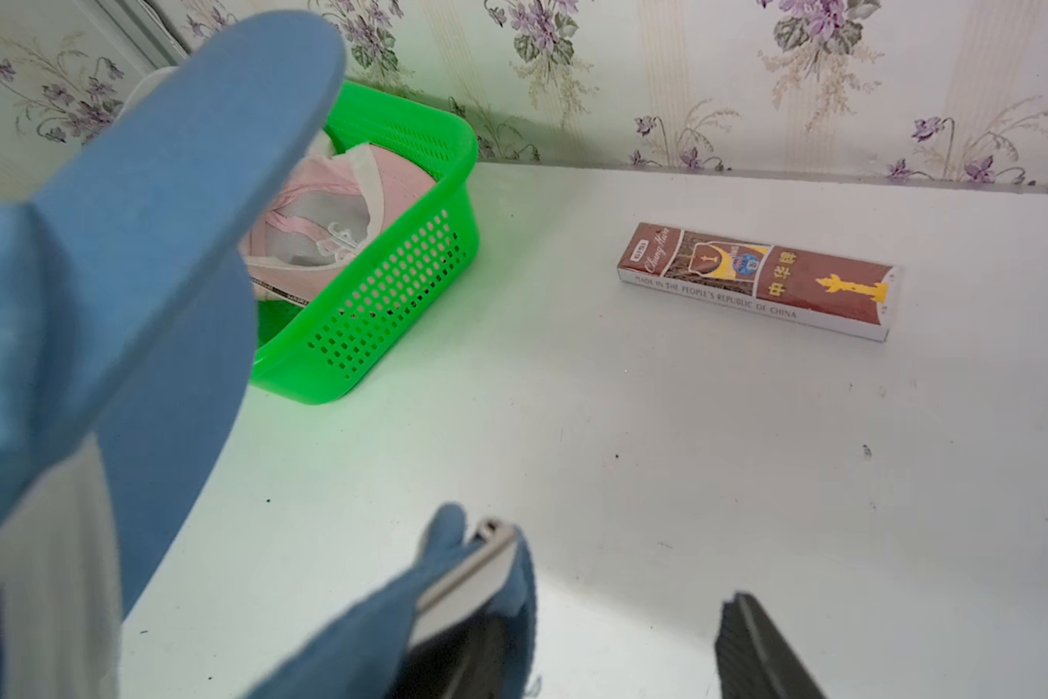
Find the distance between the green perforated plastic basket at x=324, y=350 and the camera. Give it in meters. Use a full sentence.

Relative to the camera, the green perforated plastic basket at x=324, y=350 sits at a depth of 0.371 meters.

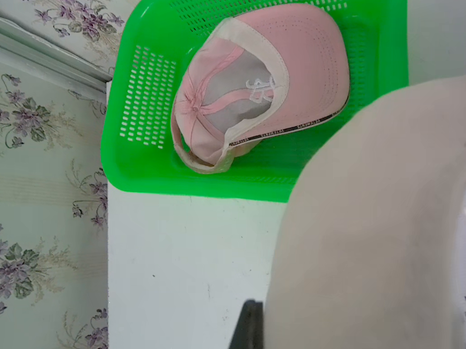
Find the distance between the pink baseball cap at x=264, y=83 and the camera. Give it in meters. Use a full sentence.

Relative to the camera, the pink baseball cap at x=264, y=83 sits at a depth of 0.411 meters.

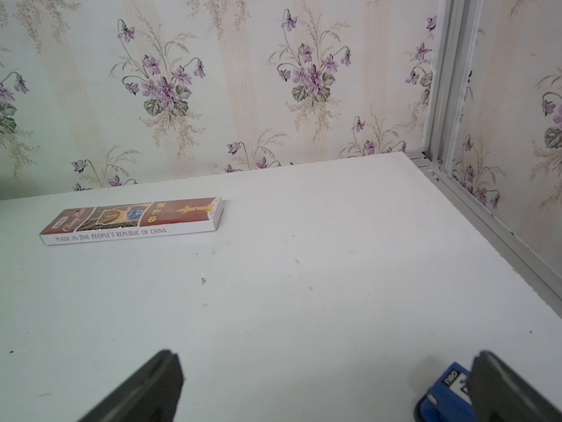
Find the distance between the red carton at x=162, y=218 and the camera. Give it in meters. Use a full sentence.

Relative to the camera, the red carton at x=162, y=218 sits at a depth of 0.352 meters.

